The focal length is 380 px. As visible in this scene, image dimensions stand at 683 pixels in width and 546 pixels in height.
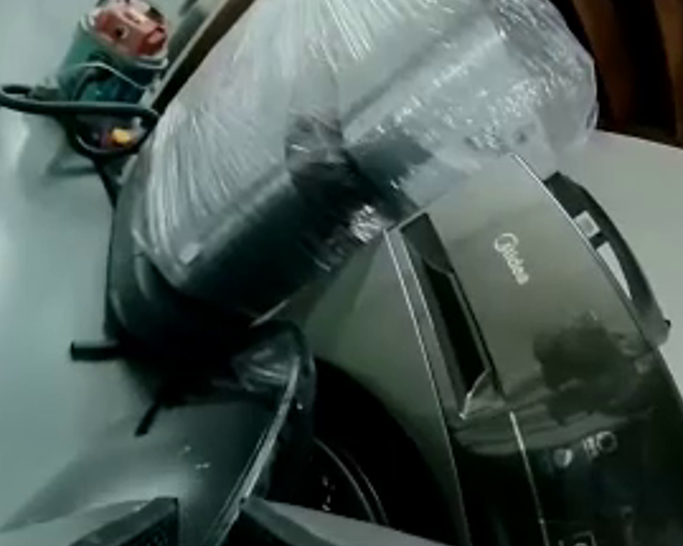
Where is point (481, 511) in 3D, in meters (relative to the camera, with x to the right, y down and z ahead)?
(0.091, 0.136, 0.211)

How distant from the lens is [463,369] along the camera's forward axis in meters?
0.268

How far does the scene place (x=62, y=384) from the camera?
64.2cm

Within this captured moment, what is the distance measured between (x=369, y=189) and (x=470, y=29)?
29.5 centimetres

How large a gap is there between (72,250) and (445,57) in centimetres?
93.7

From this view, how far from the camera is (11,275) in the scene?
0.659 m

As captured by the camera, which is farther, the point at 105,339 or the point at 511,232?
the point at 105,339

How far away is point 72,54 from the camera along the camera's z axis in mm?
943

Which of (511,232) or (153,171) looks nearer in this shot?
(511,232)

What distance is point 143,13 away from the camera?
1.002 metres

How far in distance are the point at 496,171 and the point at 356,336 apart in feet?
0.608

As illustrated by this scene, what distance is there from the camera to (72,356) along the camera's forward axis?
2.287ft

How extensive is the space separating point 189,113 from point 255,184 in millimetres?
336

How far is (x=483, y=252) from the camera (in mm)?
309

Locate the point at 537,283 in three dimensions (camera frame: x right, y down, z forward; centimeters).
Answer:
(13.4, 0.5, 26.9)

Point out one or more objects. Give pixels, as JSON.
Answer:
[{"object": "dark grey washing machine", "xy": [570, 354]}]

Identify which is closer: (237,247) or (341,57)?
(341,57)

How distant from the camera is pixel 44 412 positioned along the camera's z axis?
0.578 meters
